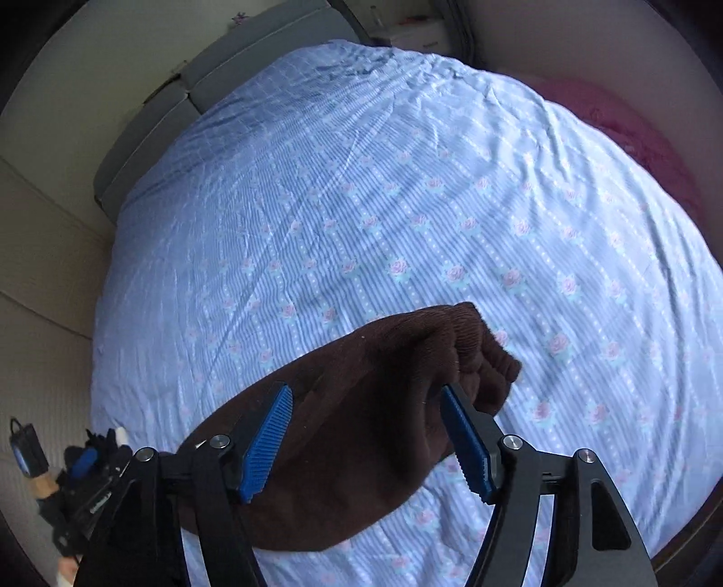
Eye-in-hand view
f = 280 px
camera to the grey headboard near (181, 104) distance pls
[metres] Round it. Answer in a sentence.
The range from the camera to the grey headboard near (181, 104) is 0.92 m.
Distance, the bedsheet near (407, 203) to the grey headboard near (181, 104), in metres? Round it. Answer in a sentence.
As the crow flies, the bedsheet near (407, 203) to the grey headboard near (181, 104) is 1.51 m.
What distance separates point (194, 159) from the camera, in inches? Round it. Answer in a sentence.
The range from the camera to point (194, 159) is 31 in.
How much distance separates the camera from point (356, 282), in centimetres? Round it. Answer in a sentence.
The estimated depth of point (356, 282) from the camera is 33 cm.
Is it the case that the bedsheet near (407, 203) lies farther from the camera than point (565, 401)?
Yes.
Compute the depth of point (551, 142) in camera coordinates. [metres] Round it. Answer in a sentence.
The z-distance from the camera to point (551, 142) is 0.30 m.
